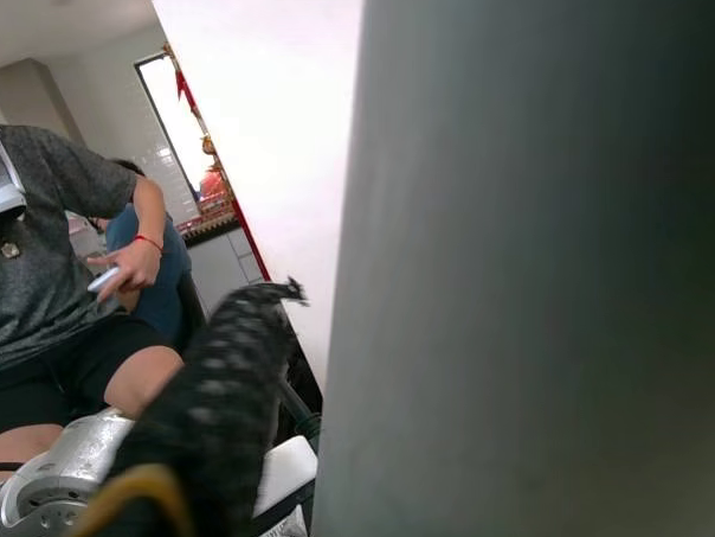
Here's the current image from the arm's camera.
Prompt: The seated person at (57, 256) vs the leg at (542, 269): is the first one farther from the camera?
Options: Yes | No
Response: Yes

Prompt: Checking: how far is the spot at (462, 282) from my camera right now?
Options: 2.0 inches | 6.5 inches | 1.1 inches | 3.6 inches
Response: 2.0 inches

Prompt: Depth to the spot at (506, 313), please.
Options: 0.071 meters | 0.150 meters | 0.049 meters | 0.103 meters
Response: 0.049 meters

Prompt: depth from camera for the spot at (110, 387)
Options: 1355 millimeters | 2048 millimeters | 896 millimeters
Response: 896 millimeters

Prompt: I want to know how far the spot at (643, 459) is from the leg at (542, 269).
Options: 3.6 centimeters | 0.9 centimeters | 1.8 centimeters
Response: 3.6 centimeters

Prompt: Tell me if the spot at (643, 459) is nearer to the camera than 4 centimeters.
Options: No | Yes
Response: No

